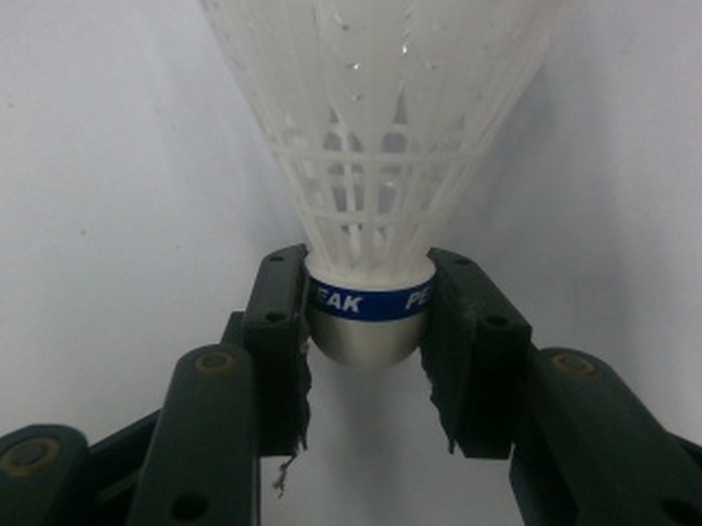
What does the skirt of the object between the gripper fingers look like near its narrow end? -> It is an open lattice of thin ribs crossed by thin rings.
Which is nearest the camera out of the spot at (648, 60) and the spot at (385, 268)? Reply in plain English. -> Of the spot at (648, 60) and the spot at (385, 268), the shallower in depth is the spot at (385, 268).
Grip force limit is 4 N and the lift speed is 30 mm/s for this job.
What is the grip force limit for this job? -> 4 N
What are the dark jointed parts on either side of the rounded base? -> They are the fingers of a gripper.
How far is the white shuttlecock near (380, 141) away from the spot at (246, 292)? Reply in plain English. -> The direct distance between the white shuttlecock near (380, 141) and the spot at (246, 292) works out to 6.7 cm.
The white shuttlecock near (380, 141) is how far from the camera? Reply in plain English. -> The camera sees the white shuttlecock near (380, 141) at a depth of 6.0 cm.
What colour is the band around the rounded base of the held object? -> Blue with white lettering
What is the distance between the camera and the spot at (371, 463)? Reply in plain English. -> The picture puts the spot at (371, 463) at a depth of 12.9 cm.
